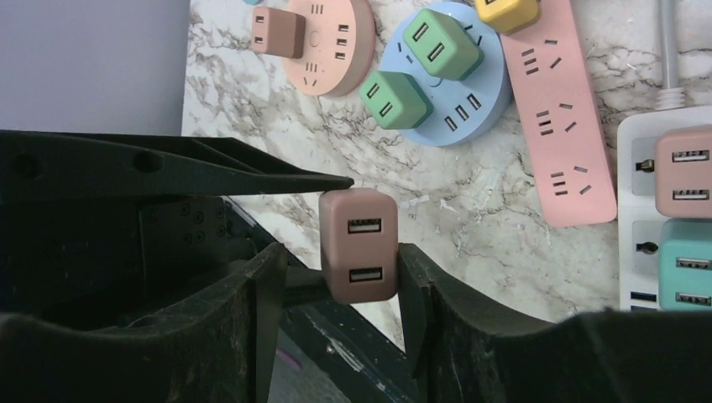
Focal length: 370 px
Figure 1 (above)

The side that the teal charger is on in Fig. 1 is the right.
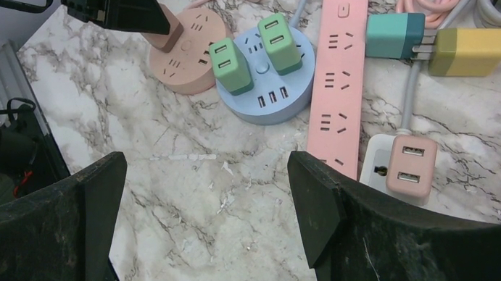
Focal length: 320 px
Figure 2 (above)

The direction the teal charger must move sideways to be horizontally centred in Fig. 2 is left.
